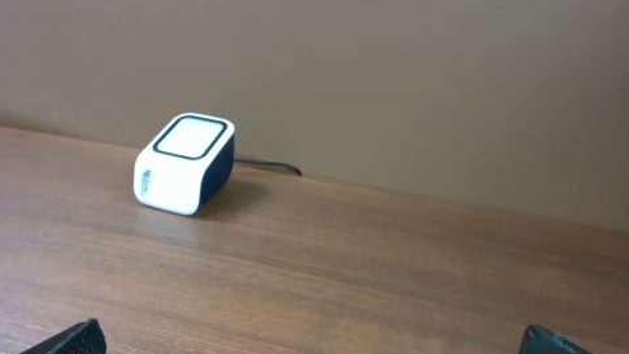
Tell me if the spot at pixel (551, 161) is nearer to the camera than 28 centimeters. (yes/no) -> No
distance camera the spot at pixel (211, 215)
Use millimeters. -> About 514 millimeters
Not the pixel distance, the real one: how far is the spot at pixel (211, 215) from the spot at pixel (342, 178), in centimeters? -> About 21.6 centimeters
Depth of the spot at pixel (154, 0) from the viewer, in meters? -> About 0.591 meters
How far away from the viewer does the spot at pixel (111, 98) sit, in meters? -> About 0.664 meters
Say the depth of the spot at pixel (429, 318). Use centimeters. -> About 38.5 centimeters
